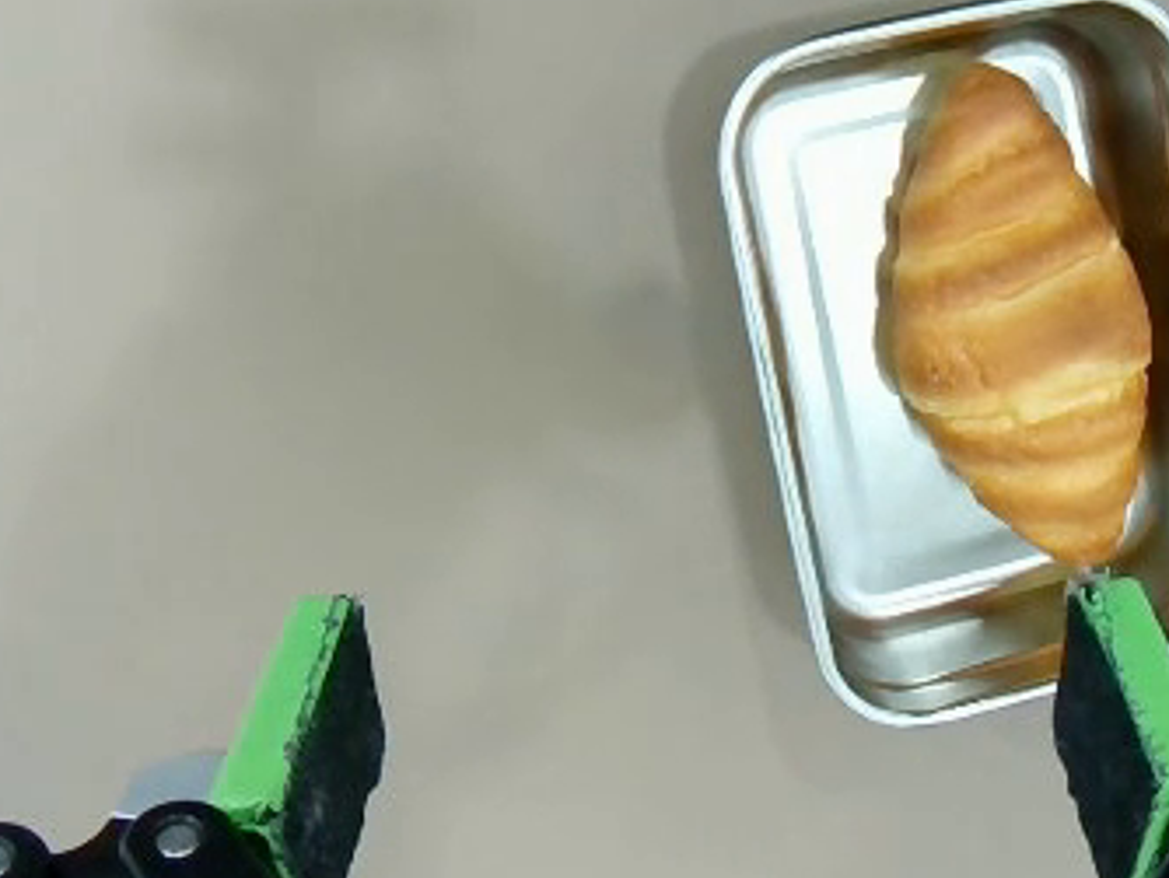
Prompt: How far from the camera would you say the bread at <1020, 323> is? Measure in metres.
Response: approximately 0.32 m

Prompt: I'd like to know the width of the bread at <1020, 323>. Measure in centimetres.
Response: approximately 7 cm

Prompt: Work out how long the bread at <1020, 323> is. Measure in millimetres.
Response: approximately 124 mm

